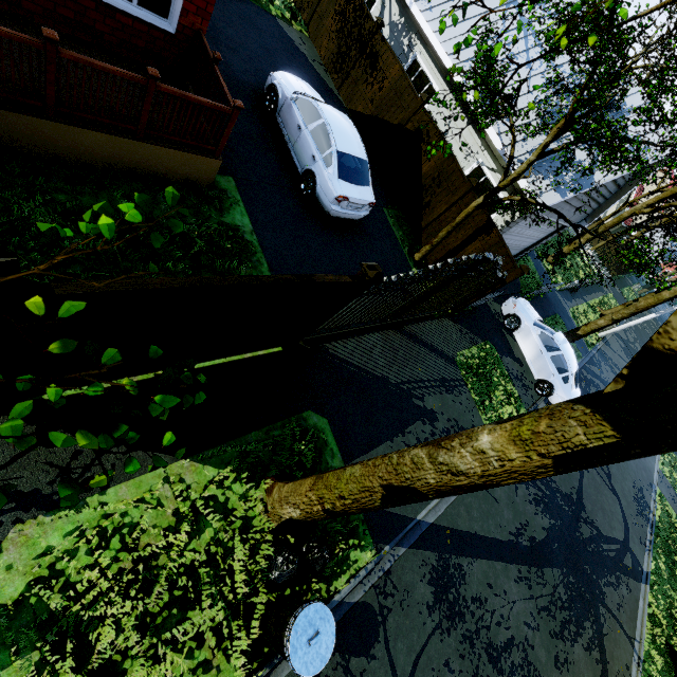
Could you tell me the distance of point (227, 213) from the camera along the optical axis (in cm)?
694

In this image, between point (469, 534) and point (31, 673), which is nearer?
point (31, 673)

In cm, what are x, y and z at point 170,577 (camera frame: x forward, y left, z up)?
(405, 200, -285)

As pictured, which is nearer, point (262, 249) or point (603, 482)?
point (262, 249)

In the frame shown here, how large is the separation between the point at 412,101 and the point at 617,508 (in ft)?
54.9

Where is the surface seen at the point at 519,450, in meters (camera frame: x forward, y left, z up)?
(2.41, -1.29, -0.79)

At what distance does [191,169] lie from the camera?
6289 mm

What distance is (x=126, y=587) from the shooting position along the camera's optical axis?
382 cm

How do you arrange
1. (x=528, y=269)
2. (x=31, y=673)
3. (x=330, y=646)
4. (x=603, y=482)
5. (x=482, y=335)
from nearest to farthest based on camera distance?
1. (x=31, y=673)
2. (x=330, y=646)
3. (x=528, y=269)
4. (x=482, y=335)
5. (x=603, y=482)

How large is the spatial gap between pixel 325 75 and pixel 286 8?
3047mm

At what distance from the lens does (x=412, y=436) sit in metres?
7.70

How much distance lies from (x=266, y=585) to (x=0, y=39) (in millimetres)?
7376

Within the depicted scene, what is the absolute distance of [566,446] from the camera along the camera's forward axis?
2178mm

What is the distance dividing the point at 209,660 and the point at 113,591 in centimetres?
145

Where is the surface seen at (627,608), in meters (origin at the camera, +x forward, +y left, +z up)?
(10.44, -8.92, -8.33)

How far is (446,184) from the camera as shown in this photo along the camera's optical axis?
10.6 m

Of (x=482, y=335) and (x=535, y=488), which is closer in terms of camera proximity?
(x=535, y=488)

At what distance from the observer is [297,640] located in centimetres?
383

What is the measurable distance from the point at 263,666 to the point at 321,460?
271cm

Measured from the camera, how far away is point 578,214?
13.6 metres

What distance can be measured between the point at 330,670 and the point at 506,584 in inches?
193

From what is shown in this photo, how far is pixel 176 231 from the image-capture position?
3.16ft

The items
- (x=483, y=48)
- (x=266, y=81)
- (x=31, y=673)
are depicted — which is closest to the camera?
(x=31, y=673)
